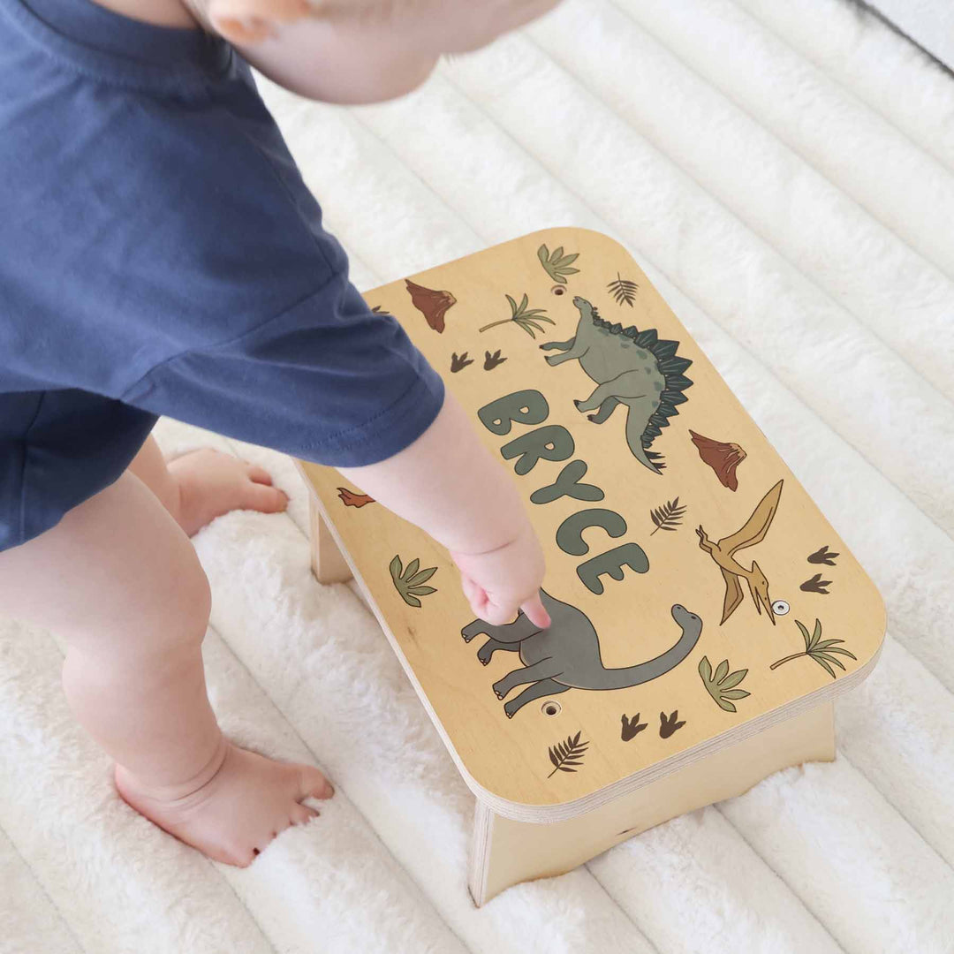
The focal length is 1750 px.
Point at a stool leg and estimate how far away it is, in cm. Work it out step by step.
Location: (639, 806)
Endpoints: (467, 880), (834, 728)
Size in pixels = √((834 - 467)² + (880 - 728)²) = 397 px
True size ≈ 19.7 cm
Depth = focal length · true size / size in pixels = 1750 · 19.7 / 397 = 86.8 cm
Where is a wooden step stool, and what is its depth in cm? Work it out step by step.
Location: (602, 510)
Endpoints: (521, 238), (674, 814)
Size in pixels = √((674 - 521)² + (814 - 238)²) = 596 px
True size ≈ 28.1 cm
Depth = focal length · true size / size in pixels = 1750 · 28.1 / 596 = 82.5 cm
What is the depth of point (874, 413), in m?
1.059
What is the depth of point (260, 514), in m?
1.014
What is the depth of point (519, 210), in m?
1.158
